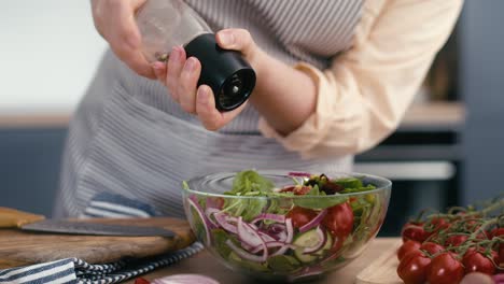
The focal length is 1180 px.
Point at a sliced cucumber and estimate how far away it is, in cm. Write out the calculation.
Position in the image: (309, 243)
Opposite edges: (294, 253), (330, 237)
Size in the image = √((330 - 294)² + (253 - 237)²) = 39 px
Actual size ≈ 4.2 cm
Distance from the camera = focal length × actual size / size in the image = 1180 × 4.2 / 39 = 127.1 cm
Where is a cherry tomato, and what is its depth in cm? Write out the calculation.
Position in the image: (339, 219)
Opposite edges: (337, 235), (341, 203)
Size in the image = √((341 - 337)² + (235 - 203)²) = 32 px
Actual size ≈ 3.4 cm
Distance from the camera = focal length × actual size / size in the image = 1180 × 3.4 / 32 = 125.4 cm
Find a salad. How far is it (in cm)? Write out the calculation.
Position in the image: (288, 222)
Opposite edges: (193, 226), (382, 217)
Size in the image = √((382 - 193)² + (226 - 217)²) = 189 px
Actual size ≈ 20.5 cm
Distance from the camera = focal length × actual size / size in the image = 1180 × 20.5 / 189 = 128.0 cm
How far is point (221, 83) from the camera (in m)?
1.309
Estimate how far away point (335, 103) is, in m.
1.653
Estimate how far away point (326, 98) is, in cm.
163.1
